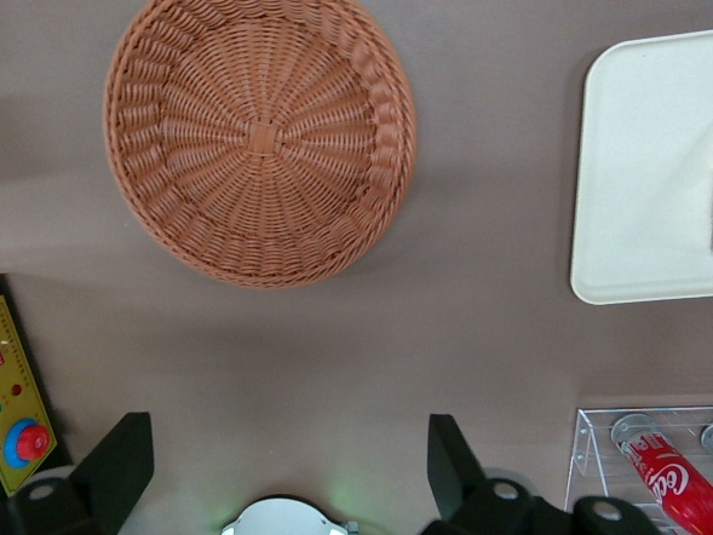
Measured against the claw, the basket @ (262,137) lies left.
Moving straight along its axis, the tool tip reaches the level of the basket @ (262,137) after 341 millimetres.
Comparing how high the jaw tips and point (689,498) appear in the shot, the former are higher.
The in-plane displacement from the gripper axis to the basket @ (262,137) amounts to 54 millimetres to the left and 133 millimetres up.
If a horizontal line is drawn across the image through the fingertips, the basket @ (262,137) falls above it.
